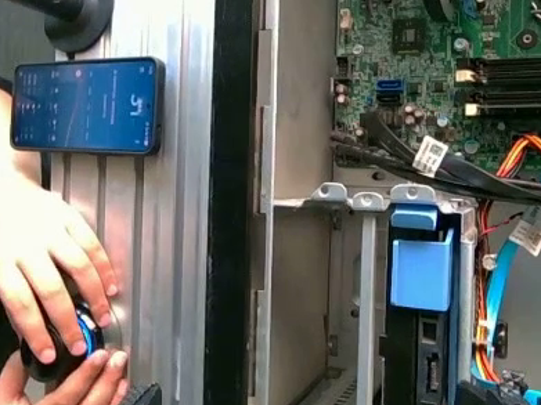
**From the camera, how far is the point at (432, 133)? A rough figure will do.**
About 34 cm from the camera.

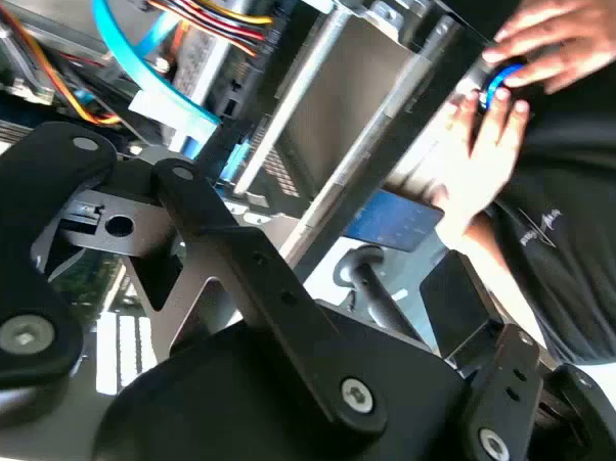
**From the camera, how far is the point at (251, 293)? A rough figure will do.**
About 7 cm from the camera.

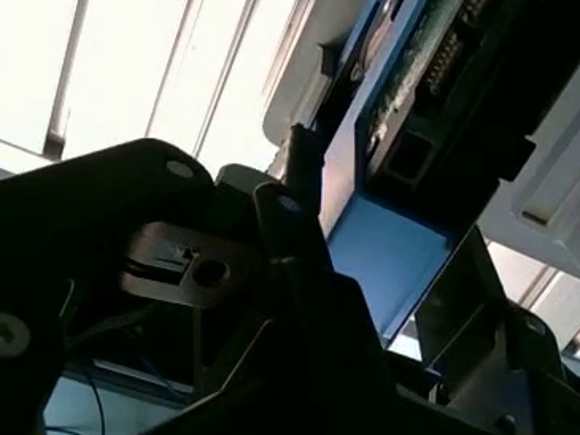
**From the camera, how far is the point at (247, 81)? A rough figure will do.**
About 26 cm from the camera.

